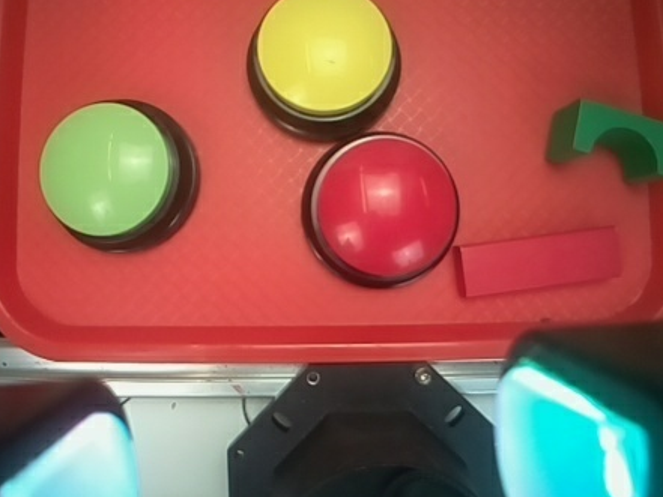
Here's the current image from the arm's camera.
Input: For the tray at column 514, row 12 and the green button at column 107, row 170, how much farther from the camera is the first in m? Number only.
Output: 0.044
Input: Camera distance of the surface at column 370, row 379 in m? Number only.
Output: 0.266
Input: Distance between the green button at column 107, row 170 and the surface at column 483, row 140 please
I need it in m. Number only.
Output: 0.205
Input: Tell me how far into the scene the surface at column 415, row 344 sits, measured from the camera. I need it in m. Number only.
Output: 0.266
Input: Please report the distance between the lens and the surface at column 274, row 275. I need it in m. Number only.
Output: 0.278
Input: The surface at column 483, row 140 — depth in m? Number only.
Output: 0.284
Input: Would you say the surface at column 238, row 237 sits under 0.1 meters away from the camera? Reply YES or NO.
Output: NO
